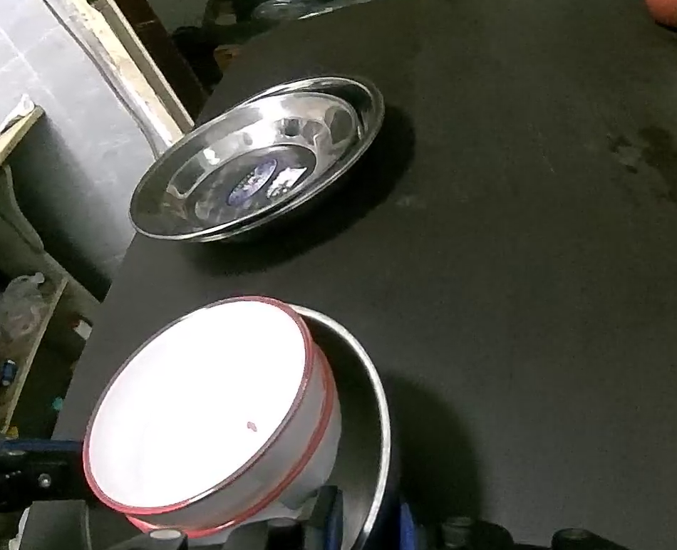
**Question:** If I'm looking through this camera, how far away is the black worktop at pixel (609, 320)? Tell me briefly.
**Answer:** Its depth is about 20.8 cm.

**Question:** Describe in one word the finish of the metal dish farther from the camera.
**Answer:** Shiny

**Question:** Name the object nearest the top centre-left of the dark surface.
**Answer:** a shiny metal dish

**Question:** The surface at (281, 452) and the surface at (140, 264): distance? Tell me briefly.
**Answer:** Approximately 28.0 cm.

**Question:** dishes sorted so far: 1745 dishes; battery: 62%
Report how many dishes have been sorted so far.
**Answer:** So far, 1745 dishes have been sorted.

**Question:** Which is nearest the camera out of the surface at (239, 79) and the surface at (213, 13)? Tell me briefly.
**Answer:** Looks like the surface at (239, 79).

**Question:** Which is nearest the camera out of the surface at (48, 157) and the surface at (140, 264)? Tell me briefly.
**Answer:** the surface at (140, 264)

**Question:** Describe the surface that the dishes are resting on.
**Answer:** They are resting on a smooth, dark, flat tabletop.

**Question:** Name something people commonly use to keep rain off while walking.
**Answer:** an umbrella

